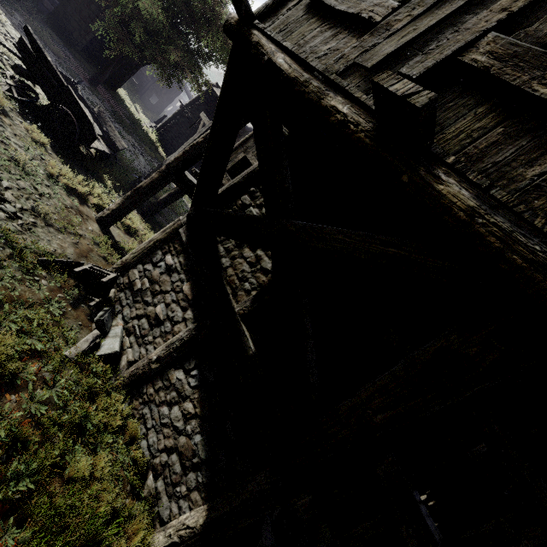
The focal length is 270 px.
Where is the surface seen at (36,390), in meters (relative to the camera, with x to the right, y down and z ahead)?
(-3.08, 1.52, 3.56)

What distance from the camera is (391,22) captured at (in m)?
2.61

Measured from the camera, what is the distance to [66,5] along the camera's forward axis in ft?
57.4

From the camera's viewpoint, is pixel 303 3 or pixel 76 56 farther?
pixel 76 56

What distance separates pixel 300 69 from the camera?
280cm

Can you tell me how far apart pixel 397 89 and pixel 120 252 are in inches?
295

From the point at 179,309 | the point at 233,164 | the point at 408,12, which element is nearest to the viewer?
the point at 408,12

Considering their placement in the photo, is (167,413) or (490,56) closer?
(490,56)

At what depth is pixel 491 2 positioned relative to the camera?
2328mm

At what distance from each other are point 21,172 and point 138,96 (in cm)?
3364

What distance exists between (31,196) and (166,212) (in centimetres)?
849

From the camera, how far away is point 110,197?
9.17m

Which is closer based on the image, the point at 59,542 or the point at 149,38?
the point at 59,542

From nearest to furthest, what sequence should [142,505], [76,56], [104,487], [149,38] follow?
1. [104,487]
2. [142,505]
3. [149,38]
4. [76,56]

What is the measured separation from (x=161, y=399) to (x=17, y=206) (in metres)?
4.54

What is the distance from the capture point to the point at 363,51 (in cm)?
261

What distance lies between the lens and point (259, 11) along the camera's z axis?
3.61 meters

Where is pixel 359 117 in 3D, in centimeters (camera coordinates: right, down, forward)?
(70, -127, 223)

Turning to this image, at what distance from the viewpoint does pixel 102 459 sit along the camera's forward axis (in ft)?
12.0

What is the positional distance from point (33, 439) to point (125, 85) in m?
36.9

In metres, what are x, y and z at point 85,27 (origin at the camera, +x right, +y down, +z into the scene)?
(-12.65, -16.56, 18.44)

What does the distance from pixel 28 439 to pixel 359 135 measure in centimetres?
473

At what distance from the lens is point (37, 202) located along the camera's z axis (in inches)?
219
